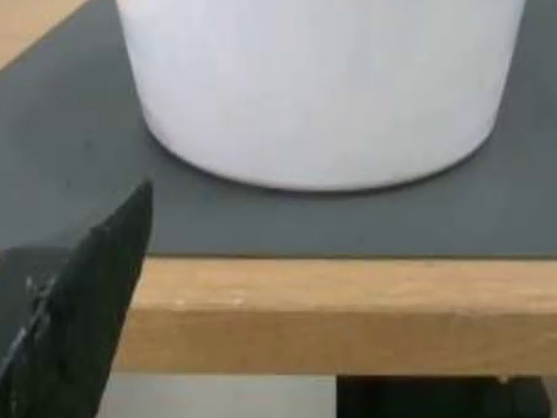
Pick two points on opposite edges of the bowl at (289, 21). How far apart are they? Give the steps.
True span: about 18.2 cm
Edges: (119, 16), (519, 28)
Span in the image = sqrt((519 - 119)^2 + (28 - 16)^2) = 400 px
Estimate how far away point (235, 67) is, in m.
0.24
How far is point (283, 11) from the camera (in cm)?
22.7
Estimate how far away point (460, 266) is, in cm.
24.1
